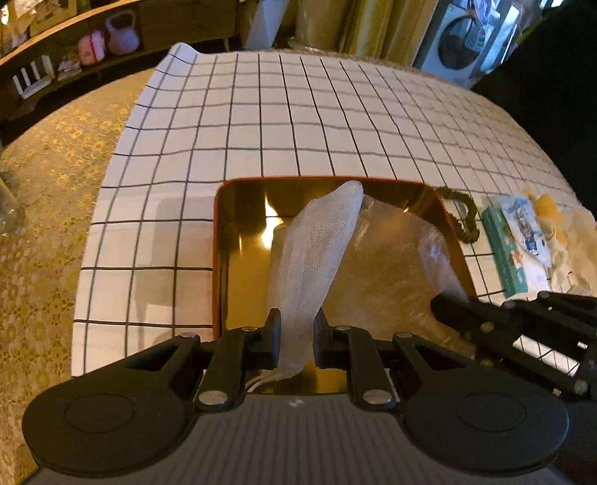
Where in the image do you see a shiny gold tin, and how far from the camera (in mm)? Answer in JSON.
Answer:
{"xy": [243, 261], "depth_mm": 224}

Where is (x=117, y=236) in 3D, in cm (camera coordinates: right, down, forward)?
(-16.4, -0.9, 21.4)

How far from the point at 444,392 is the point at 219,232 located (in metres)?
0.171

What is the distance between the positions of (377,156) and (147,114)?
0.983 feet

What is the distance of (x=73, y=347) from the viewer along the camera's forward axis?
0.159 metres

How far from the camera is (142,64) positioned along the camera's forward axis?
1114 mm

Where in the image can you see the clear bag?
(396,269)

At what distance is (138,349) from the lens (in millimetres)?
173

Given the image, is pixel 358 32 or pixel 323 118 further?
pixel 358 32

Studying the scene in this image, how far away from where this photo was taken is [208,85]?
344 mm

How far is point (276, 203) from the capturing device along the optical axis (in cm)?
22.2

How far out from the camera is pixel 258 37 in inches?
48.68

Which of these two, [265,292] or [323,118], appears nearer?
[265,292]

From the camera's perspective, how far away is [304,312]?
0.123 m

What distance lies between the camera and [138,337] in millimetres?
178

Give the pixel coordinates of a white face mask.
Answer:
(317, 257)

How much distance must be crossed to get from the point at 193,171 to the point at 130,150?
92 millimetres

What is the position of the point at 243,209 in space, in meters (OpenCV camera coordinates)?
(-0.045, -0.029, 0.221)

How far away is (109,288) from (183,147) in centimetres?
17.2

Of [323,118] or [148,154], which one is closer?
[148,154]
